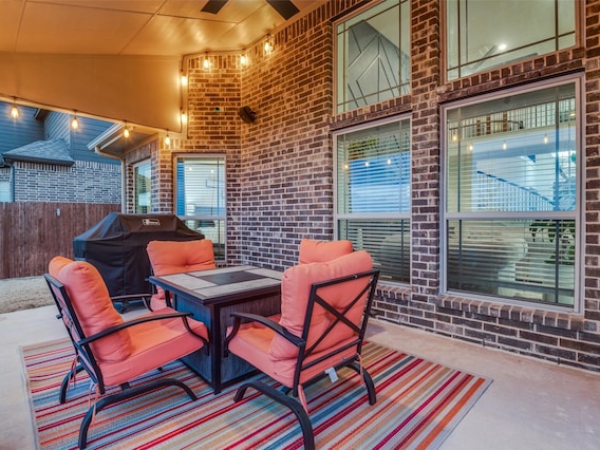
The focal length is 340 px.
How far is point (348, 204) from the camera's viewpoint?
14.7 ft

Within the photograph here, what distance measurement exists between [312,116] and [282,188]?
44.5 inches

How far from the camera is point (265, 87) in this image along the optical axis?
531 cm

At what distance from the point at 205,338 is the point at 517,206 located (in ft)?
9.70

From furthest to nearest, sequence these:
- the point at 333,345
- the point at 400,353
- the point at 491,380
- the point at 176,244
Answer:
the point at 176,244 > the point at 400,353 > the point at 491,380 > the point at 333,345

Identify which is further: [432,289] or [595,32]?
[432,289]

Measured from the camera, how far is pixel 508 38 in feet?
10.4

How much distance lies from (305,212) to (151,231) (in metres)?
2.17

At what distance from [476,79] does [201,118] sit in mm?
4202

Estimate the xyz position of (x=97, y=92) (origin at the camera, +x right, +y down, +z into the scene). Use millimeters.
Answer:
(-2894, -1896, 4788)

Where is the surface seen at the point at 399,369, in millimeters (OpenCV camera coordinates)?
(820, 1184, 2757)

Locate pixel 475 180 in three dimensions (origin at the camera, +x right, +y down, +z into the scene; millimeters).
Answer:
(1769, -451, 3379)

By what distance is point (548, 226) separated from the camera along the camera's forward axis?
2.95 m

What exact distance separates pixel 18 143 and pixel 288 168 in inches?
441

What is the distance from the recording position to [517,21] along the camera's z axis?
3159 mm

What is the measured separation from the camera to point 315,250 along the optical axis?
352cm

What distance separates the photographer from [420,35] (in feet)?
11.7

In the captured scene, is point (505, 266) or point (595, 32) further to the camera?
point (505, 266)

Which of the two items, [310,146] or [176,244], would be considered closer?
[176,244]

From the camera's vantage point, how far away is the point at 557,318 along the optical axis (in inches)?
108

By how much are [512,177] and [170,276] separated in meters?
3.37

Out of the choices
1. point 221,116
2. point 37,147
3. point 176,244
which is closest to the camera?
point 176,244

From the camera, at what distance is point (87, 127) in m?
10.2
